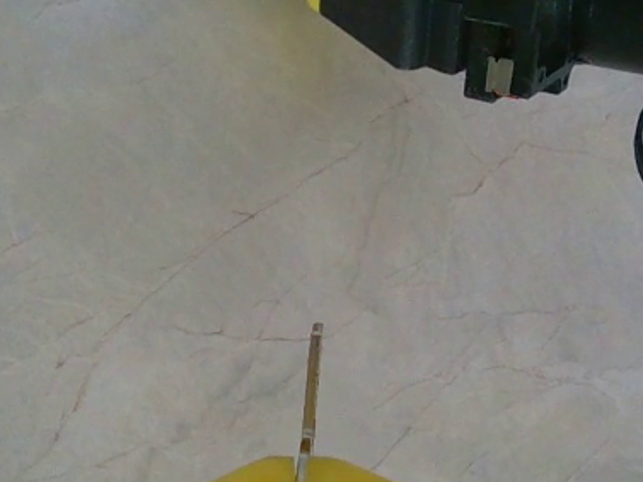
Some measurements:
Q1. how far behind the table at (x=16, y=259), depth-wise, is the spot at (x=388, y=441)?
A) 0.074m
B) 0.039m
A1. A)

Q2. For this image, is the camera closer to the spot at (x=280, y=43) or not, when compared with the spot at (x=597, y=4)?
A) No
B) Yes
A2. A)

Q3. What is the depth value of the spot at (x=372, y=312)?
A) 0.246m
B) 0.119m
C) 0.508m
D) 1.049m
A3. A)

Q4. From the camera's point of view, is the spot at (x=374, y=336) more than 0.4m away?
A) Yes
B) No
A4. B)

Q5. Depth check: is the spot at (x=415, y=142) in front of the spot at (x=561, y=307) from the camera's point of view?
A) No
B) Yes
A5. B)

